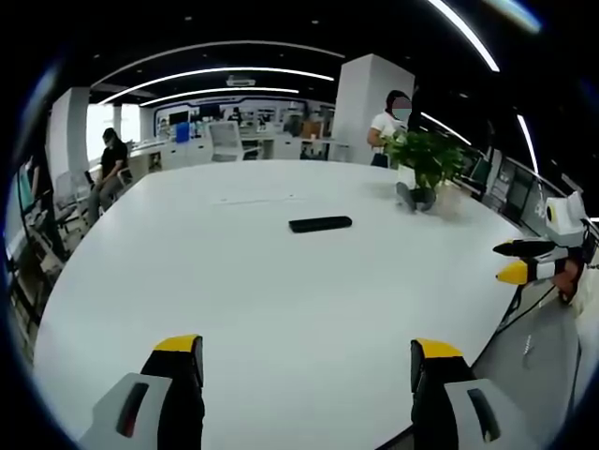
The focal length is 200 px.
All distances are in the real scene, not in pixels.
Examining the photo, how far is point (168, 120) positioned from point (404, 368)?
210.89 inches

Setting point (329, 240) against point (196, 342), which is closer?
point (196, 342)

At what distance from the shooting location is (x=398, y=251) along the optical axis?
0.395 metres

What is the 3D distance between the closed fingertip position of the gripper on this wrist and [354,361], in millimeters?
126

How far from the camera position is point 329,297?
278 mm

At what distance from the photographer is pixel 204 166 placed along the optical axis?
86.3 centimetres

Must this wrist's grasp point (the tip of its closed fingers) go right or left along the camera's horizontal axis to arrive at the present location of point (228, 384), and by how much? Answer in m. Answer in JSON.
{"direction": "left", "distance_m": 0.081}

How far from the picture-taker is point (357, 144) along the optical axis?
2.605 m

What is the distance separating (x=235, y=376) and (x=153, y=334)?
4.91 inches

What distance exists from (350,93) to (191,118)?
12.072 feet

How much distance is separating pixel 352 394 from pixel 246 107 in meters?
5.489

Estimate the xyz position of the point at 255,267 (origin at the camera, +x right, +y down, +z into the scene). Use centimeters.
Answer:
(-8.7, 4.4, 31.2)

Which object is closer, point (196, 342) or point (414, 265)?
point (196, 342)

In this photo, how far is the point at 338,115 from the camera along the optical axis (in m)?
2.843

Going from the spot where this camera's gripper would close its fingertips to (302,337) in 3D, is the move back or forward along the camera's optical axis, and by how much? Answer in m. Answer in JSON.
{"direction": "forward", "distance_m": 0.094}

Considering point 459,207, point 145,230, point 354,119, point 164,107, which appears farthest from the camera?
point 164,107

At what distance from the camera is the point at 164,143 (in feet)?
6.152

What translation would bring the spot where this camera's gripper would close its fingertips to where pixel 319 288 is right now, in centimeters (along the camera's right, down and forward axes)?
(1.8, 2.1, 16.7)

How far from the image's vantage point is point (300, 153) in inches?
95.70

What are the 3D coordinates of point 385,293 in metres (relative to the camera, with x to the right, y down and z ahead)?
(0.120, 0.085, 0.291)

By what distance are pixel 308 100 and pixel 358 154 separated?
295.9cm

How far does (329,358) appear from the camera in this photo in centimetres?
19.7

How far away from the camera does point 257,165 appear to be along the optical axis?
2.931ft

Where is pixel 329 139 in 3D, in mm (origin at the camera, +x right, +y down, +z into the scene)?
(311, -1537, 2724)

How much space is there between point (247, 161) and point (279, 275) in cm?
86.1

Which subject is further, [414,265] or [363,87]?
[363,87]

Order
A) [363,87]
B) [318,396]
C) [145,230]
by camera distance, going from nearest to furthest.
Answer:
[318,396], [145,230], [363,87]
